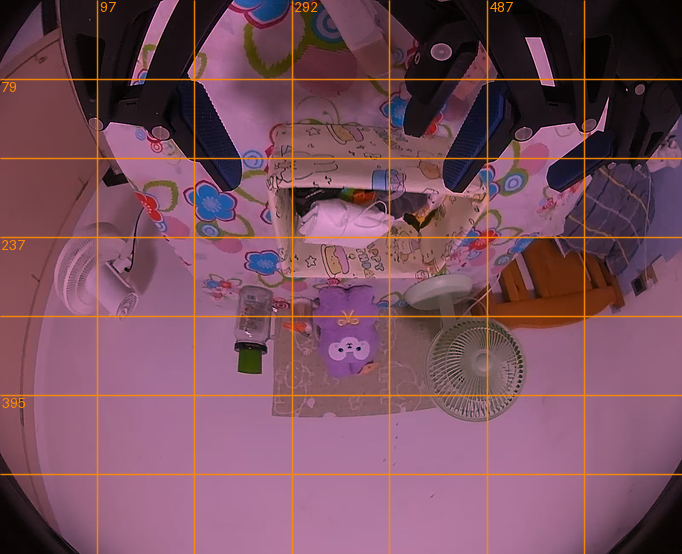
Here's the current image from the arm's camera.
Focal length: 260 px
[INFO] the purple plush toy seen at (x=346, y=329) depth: 21.3 inches
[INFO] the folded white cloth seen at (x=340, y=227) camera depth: 9.9 inches
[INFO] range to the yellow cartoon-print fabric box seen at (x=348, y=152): 8.4 inches
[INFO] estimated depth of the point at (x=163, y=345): 23.3 inches
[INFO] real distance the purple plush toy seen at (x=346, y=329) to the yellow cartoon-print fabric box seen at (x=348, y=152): 15.9 inches
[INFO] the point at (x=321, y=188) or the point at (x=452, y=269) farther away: the point at (x=452, y=269)
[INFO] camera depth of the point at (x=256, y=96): 8.2 inches
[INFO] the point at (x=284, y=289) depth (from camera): 22.5 inches
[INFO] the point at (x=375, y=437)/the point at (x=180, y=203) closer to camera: the point at (x=180, y=203)
